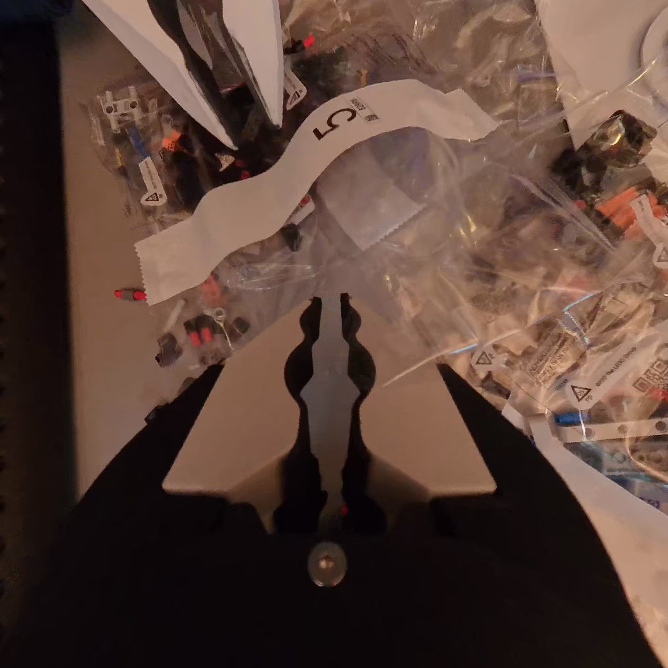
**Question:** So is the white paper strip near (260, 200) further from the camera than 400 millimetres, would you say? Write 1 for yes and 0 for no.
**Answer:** 0

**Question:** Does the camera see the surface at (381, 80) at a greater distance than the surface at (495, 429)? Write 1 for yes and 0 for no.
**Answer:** 1

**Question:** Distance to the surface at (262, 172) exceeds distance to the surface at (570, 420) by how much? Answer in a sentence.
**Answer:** That's about 26 millimetres.

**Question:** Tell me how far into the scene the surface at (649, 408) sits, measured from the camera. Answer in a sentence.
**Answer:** The camera is 159 millimetres from the surface at (649, 408).

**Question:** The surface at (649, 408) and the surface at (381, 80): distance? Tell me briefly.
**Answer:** 232 millimetres

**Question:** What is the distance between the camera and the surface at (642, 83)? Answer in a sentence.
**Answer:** It's roughly 190 millimetres from the lens.

